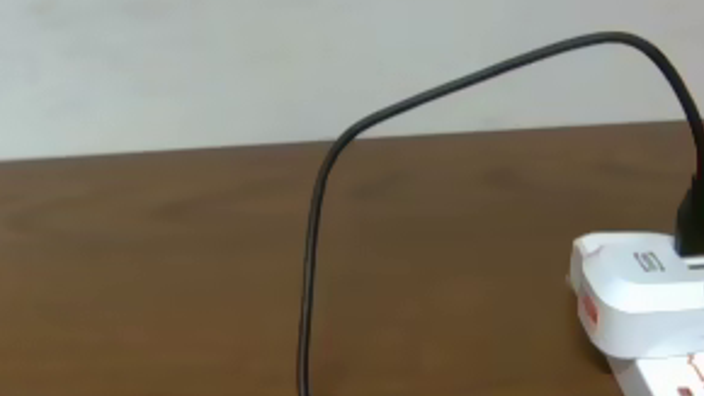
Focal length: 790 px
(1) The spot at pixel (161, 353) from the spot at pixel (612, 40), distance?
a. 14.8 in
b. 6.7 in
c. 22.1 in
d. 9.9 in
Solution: a
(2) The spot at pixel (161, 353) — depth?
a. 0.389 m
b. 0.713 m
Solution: a
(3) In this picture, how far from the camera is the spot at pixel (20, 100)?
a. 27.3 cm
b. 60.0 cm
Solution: b
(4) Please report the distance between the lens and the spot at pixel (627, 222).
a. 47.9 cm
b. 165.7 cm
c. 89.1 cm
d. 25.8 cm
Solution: a
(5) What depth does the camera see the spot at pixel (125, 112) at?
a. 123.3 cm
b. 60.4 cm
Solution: b
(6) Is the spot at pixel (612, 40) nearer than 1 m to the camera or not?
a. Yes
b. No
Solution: a
